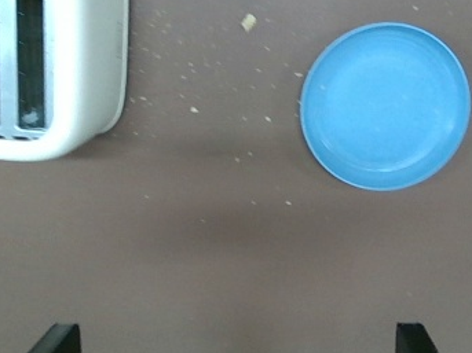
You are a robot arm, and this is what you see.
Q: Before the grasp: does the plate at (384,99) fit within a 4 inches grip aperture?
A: no
